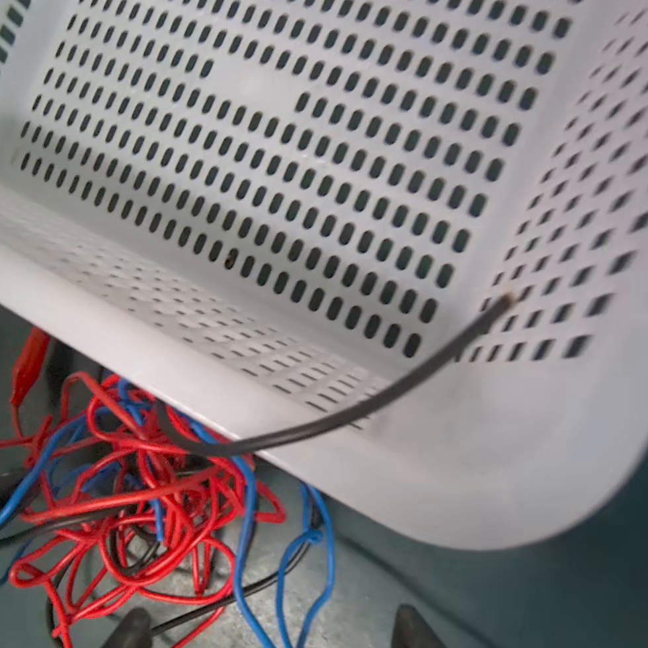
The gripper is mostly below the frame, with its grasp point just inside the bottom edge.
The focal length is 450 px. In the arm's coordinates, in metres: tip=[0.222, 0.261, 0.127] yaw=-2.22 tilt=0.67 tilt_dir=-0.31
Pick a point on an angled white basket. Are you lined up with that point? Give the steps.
Angled white basket: at (250, 187)
Going straight down, the gripper lands at: (330, 538)
Error right in the image ≈ -0.033 m
Error up in the image ≈ 0.159 m
Image right, in the arm's axes = (cos(yaw), sin(yaw)) = (cos(-2.22), sin(-2.22)) = (-0.605, -0.797)
Image up, in the arm's axes = (-sin(yaw), cos(yaw)) = (0.797, -0.605)
Move = error right × image right + error up × image up = -0.033 × (-0.605, -0.797) + 0.159 × (0.797, -0.605) = (0.147, -0.070) m
New position = tip + move = (0.222, 0.261) + (0.147, -0.070) = (0.369, 0.191) m
Distance to move = √(0.147² + (-0.070)²) = 0.163 m
Lined up (within 0.02 m)? 0.163 ≥ 0.02, so no
